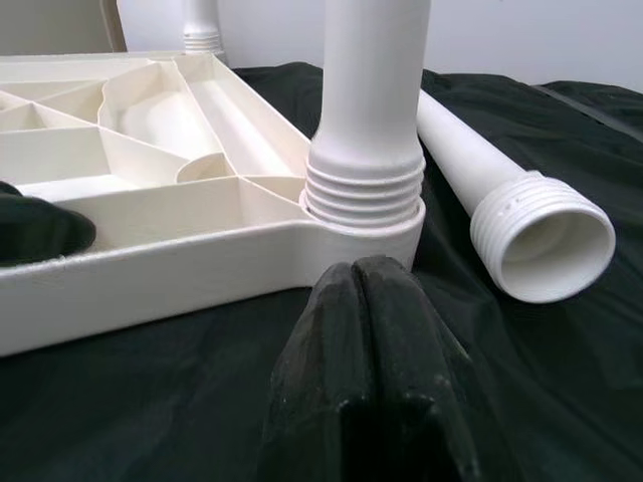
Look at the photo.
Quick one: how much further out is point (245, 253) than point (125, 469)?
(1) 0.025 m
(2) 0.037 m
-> (2) 0.037 m
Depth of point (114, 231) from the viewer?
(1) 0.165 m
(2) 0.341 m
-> (1) 0.165 m
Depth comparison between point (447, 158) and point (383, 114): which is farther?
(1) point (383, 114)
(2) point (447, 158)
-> (2) point (447, 158)
